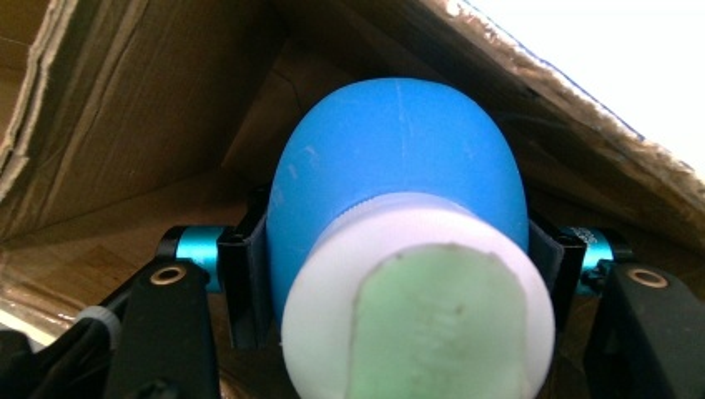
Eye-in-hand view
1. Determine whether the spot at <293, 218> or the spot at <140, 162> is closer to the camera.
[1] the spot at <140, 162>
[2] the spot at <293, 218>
2
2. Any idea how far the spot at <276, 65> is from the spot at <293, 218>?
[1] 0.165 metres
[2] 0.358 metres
1
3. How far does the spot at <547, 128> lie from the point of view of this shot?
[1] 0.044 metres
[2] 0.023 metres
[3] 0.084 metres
3
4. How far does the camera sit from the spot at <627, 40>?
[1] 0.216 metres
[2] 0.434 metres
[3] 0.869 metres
1
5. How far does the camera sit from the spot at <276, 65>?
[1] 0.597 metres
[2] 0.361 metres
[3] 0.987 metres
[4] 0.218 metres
4
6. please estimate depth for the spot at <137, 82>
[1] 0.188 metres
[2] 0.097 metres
2
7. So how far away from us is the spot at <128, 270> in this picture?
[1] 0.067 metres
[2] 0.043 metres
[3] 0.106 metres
3
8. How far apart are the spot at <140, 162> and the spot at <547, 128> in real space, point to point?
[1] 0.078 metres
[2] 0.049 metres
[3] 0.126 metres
3
